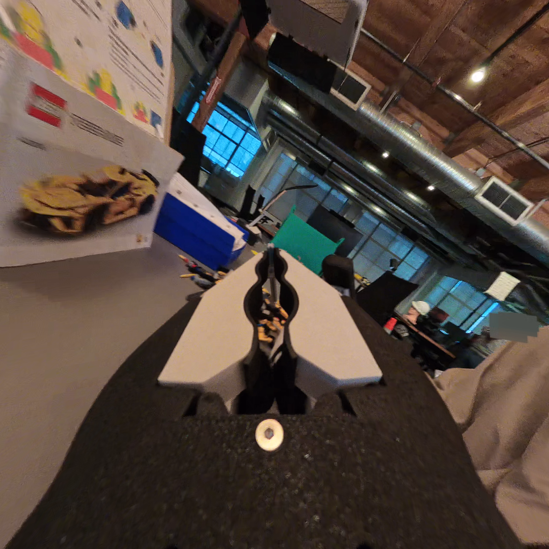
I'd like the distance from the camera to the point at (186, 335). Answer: 0.08 m
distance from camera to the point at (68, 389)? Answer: 0.18 m
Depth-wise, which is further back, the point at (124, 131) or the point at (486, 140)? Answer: The point at (486, 140)
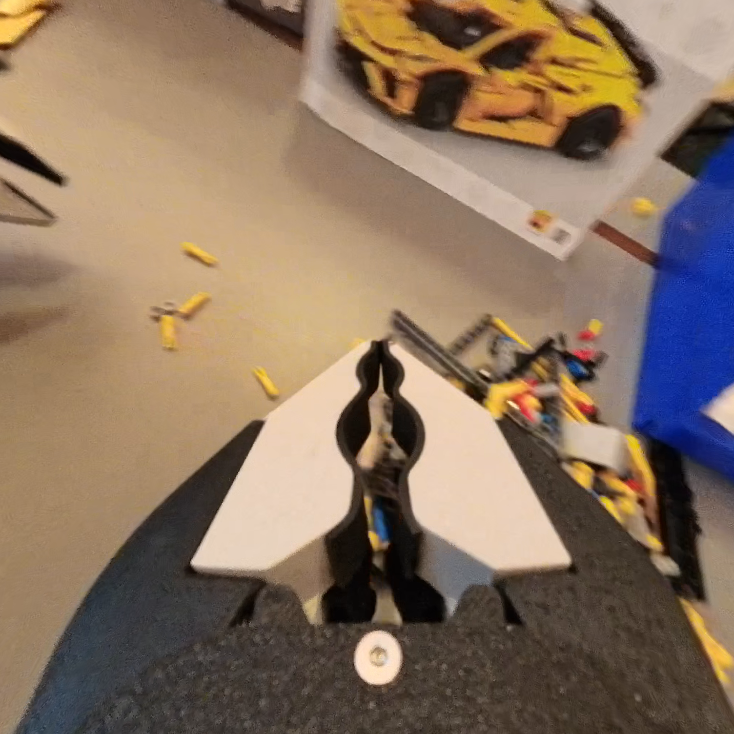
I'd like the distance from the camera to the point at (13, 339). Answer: 0.23 m
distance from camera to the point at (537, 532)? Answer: 0.07 m
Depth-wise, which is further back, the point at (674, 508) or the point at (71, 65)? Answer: The point at (71, 65)
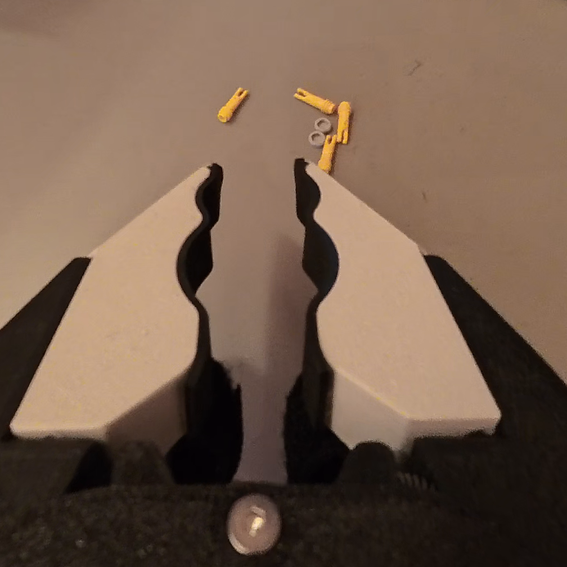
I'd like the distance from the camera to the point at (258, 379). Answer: 0.18 m
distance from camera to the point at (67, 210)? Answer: 0.19 m
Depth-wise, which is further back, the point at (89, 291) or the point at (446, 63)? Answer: The point at (446, 63)
